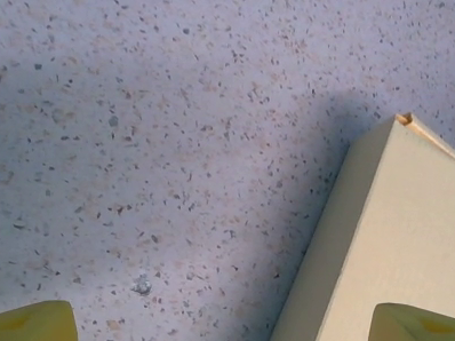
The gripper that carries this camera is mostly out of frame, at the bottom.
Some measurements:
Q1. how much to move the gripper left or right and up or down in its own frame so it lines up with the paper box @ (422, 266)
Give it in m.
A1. right: 0.085 meters, down: 0.052 meters

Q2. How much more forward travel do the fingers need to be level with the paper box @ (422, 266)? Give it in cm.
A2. roughly 8.1 centimeters

